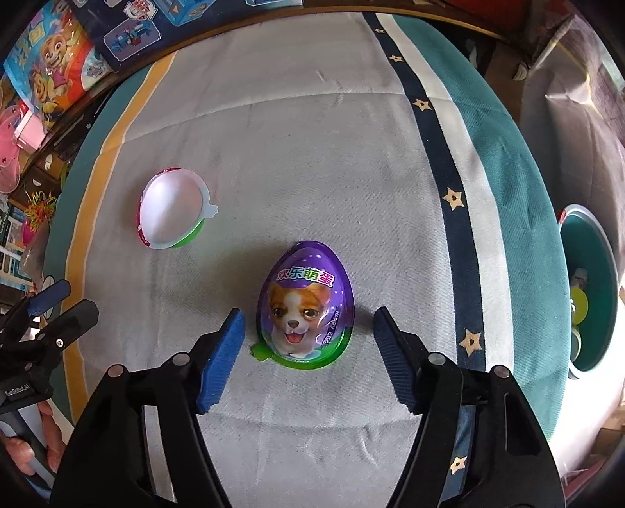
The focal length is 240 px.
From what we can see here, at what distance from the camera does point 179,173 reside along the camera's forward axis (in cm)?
14.5

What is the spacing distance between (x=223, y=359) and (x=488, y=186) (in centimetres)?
19.1

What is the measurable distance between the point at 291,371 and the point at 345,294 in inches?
2.03

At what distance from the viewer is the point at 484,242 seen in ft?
0.402

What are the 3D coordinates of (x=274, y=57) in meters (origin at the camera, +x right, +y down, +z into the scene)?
(-0.039, -0.218, 0.202)

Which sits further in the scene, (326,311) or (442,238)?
(442,238)

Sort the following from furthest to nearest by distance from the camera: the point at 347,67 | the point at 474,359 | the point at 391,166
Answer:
the point at 347,67, the point at 391,166, the point at 474,359

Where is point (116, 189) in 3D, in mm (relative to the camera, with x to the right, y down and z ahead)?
(-196, -64, 179)

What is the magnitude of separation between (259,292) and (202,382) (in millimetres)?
71

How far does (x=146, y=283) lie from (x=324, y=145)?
162mm

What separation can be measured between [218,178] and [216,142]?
0.127ft

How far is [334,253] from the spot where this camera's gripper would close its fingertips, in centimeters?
3.8

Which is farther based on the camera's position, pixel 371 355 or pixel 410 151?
pixel 410 151

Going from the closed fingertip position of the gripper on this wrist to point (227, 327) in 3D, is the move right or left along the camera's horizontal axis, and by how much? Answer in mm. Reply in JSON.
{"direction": "left", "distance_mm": 37}

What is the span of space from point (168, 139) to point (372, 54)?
229 millimetres

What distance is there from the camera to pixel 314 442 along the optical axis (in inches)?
4.13

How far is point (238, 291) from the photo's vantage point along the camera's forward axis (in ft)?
0.442

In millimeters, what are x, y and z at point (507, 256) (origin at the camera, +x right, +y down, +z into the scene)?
(130, 3, 118)

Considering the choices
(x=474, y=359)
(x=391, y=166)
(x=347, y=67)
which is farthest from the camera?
(x=347, y=67)

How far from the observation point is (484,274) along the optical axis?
0.118 meters

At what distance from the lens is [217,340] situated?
0.285 ft

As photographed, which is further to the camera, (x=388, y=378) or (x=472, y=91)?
(x=472, y=91)

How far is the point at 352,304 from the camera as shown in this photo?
0.123 meters

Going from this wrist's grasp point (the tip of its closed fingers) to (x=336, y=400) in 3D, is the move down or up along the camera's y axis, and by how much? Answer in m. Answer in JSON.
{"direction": "down", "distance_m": 0.044}

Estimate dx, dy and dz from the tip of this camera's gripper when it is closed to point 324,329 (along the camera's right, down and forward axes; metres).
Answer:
(0.006, -0.001, -0.024)

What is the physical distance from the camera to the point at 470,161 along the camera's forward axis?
138 mm

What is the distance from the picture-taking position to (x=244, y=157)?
0.531 ft
